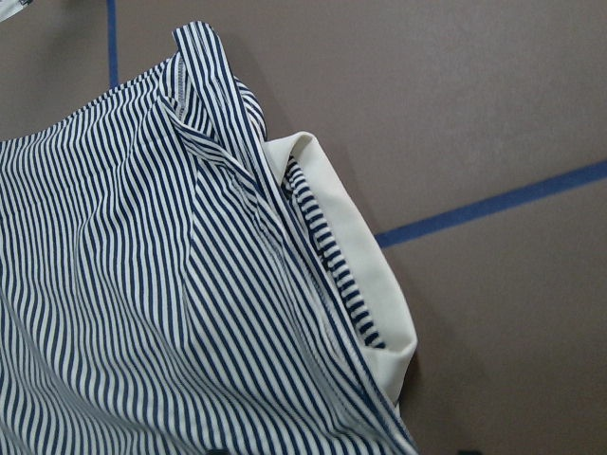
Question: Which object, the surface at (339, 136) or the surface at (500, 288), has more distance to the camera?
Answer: The surface at (339, 136)

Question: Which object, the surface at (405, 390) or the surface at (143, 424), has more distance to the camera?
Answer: The surface at (143, 424)

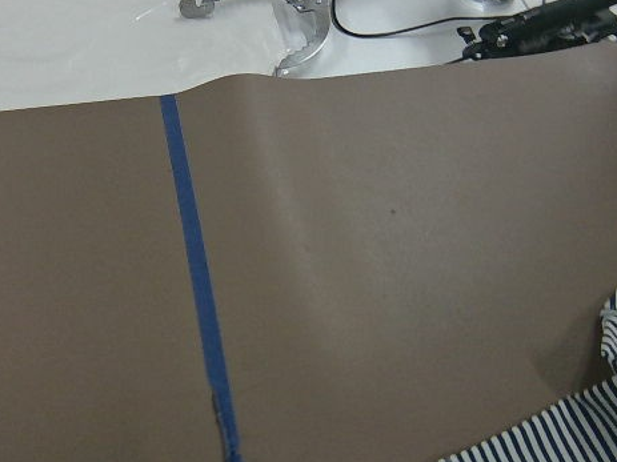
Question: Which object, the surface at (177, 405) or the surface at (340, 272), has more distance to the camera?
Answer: The surface at (340, 272)

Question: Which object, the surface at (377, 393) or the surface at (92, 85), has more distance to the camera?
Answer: The surface at (92, 85)

